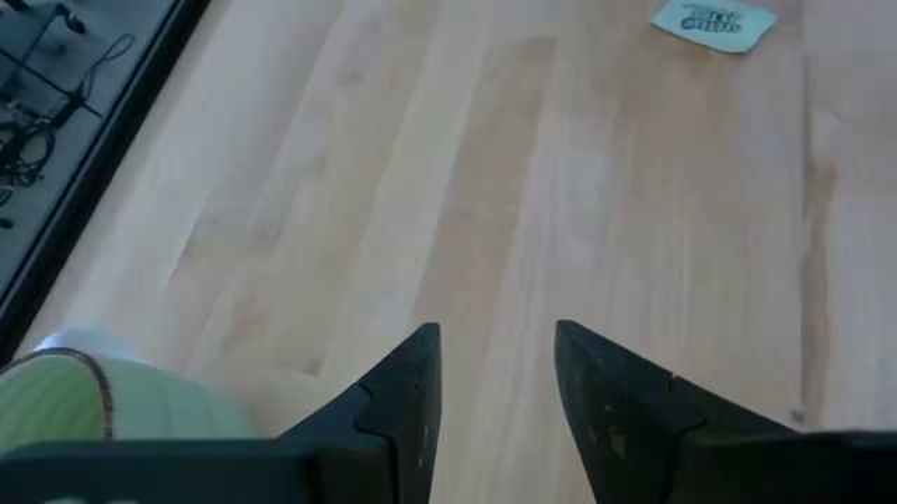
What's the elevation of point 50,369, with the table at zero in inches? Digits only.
4
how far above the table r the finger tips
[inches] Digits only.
5
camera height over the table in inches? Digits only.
9
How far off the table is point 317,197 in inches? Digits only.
0
